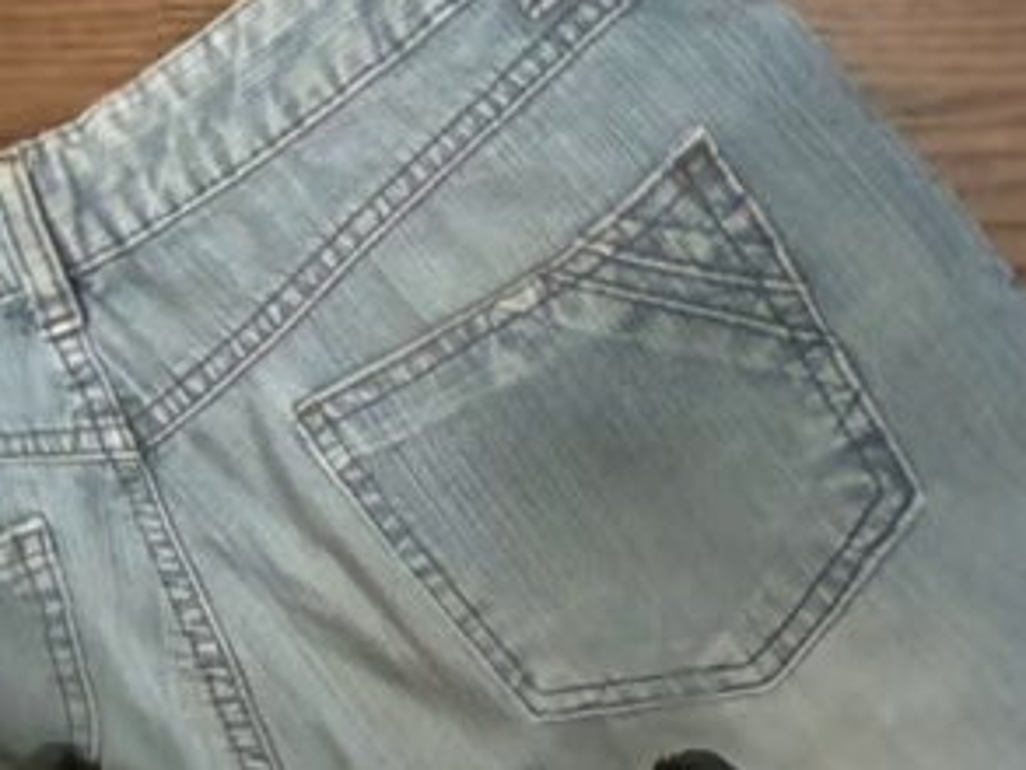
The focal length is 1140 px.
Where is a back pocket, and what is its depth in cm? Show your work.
Position in the image: (618, 463)
Endpoints: (509, 289), (775, 675)
Size in the image = sqrt((775 - 509)^2 + (675 - 289)^2) = 469 px
Real size ≈ 12.4 cm
Distance = focal length * real size / size in the image = 1140 * 12.4 / 469 = 30.1 cm
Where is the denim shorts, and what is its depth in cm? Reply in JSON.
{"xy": [439, 428], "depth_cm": 31.4}
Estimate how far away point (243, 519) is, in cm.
32.8
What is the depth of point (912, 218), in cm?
28.4
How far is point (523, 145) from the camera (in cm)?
30.3
